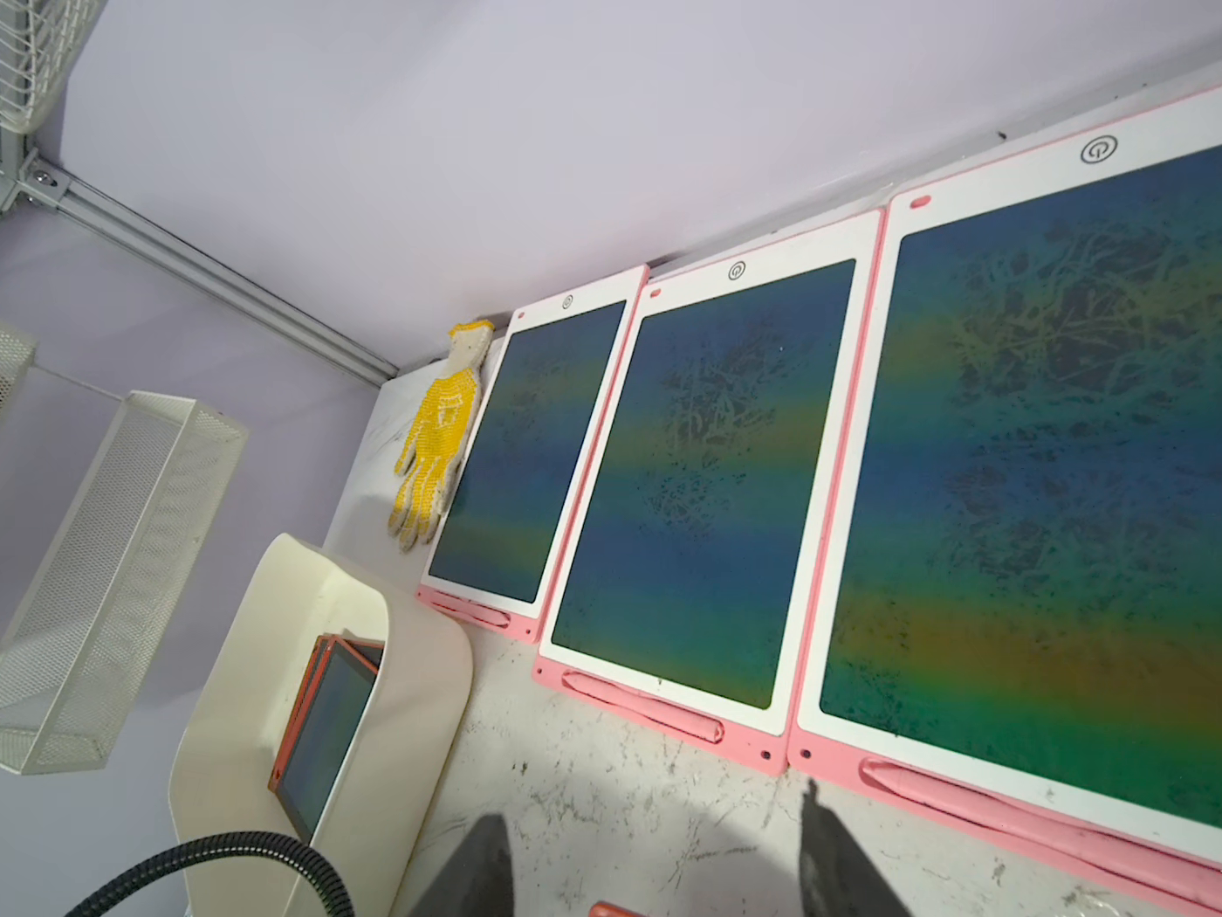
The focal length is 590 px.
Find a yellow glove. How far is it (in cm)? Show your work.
Position in the image: (433, 452)
Edge pixels: (401, 547), (475, 322)
Span in pixels = √((475 - 401)² + (547 - 322)²) = 237 px
Physical span ≈ 23.5 cm
Distance from the camera = focal length × physical span / span in pixels = 590 × 23.5 / 237 = 58.5 cm
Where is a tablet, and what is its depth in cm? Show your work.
Position in the image: (491, 566)
Edge pixels: (475, 623), (575, 289)
Span in pixels = √((575 - 475)² + (623 - 289)²) = 349 px
Physical span ≈ 28.7 cm
Distance from the camera = focal length × physical span / span in pixels = 590 × 28.7 / 349 = 48.5 cm
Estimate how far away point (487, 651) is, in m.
0.441
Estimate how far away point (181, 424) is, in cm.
61.9
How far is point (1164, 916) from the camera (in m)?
0.173
